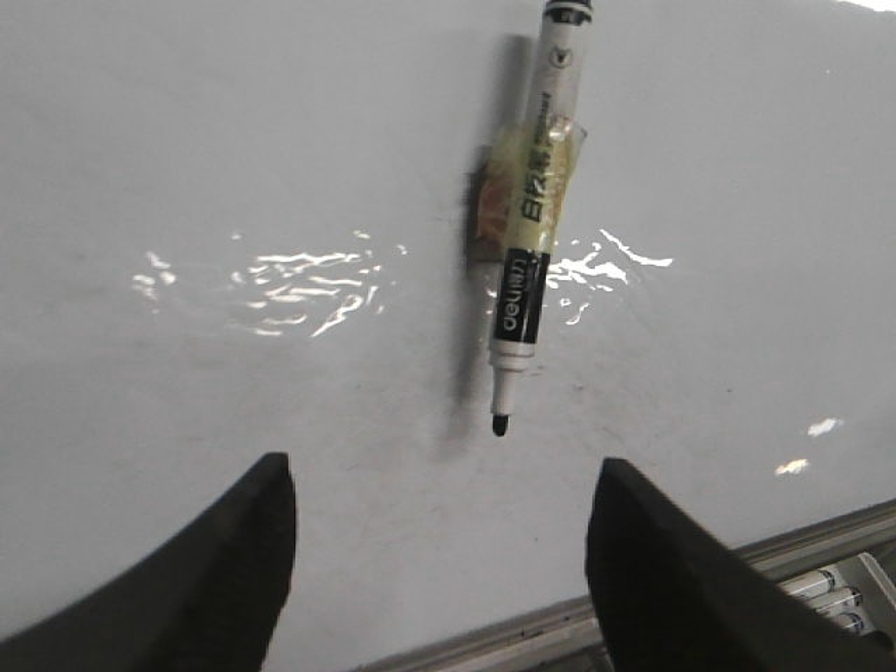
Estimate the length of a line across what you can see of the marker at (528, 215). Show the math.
Actual size: about 1.5 cm
Edge pixels: (510, 212), (557, 220)
Apparent size = sqrt((557 - 510)^2 + (220 - 212)^2) = 48 px
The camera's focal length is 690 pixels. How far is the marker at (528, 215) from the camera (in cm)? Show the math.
Distance from the camera = focal length * actual size / apparent size = 690 * 1.5 / 48 = 21.6 cm
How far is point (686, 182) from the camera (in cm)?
26.5
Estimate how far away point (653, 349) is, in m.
0.26
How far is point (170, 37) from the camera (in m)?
0.18
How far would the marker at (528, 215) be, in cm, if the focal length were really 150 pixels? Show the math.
Distance from the camera = focal length * actual size / apparent size = 150 * 1.5 / 48 = 4.7 cm
